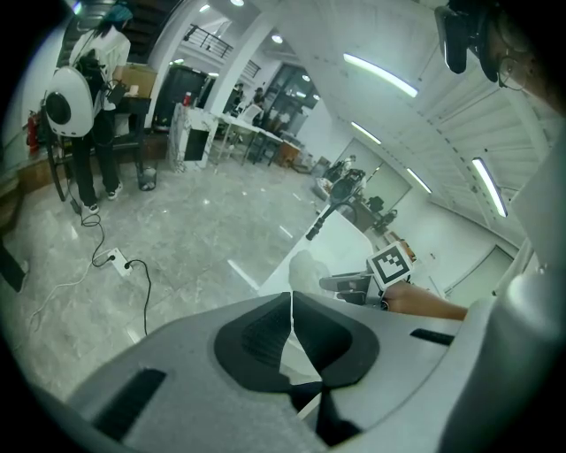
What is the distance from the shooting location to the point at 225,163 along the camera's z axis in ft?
7.393

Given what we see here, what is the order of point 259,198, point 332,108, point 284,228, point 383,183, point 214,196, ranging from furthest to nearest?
point 383,183, point 332,108, point 259,198, point 284,228, point 214,196

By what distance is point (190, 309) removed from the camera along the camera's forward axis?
0.645 meters

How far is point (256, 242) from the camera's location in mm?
1339

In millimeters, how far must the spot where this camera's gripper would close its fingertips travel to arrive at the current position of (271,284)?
395

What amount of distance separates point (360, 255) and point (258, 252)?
116.9 cm

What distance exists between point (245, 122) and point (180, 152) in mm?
1710

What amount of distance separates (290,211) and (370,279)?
79.78 inches

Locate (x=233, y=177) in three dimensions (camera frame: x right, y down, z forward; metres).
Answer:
(-0.872, -0.837, 2.032)

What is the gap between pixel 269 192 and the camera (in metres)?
2.286

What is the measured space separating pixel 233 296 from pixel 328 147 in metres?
6.215

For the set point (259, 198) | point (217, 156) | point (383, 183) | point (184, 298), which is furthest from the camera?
point (383, 183)

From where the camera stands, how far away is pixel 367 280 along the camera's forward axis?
0.224m

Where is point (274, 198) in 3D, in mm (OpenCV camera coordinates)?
(-215, -506, 2234)

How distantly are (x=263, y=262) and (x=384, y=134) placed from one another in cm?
515.6

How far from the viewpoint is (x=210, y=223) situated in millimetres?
1187

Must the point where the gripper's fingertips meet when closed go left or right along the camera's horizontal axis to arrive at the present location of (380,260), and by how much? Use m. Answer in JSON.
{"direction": "right", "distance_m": 0.159}

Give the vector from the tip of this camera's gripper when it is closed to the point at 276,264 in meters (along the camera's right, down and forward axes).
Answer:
(-0.114, 0.295, 1.170)

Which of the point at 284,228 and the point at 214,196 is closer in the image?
the point at 214,196

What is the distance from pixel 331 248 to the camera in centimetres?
159.8

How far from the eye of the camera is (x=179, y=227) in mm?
965

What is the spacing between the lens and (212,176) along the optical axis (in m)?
1.740

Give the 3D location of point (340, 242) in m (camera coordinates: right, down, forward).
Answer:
(0.654, 0.176, 1.568)

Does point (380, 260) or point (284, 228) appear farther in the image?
point (284, 228)

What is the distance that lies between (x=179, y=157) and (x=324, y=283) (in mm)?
1982

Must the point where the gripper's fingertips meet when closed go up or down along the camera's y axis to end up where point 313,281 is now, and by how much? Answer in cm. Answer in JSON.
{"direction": "down", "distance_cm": 7.3}

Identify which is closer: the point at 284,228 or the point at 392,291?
the point at 392,291
